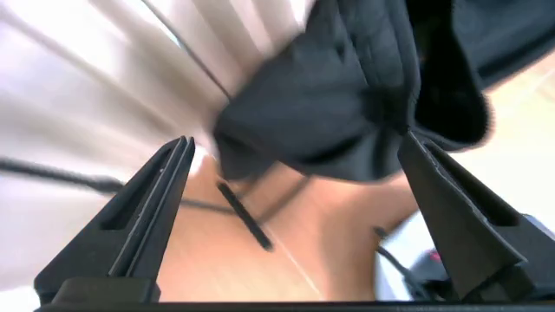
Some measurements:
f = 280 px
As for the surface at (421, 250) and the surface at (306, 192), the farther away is the surface at (306, 192).
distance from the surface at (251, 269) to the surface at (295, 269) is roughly 20.1 centimetres
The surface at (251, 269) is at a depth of 128.2 centimetres.
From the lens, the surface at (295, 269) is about 123.3 centimetres away.
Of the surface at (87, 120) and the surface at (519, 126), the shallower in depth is the surface at (87, 120).
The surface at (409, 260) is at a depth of 93.8 centimetres.
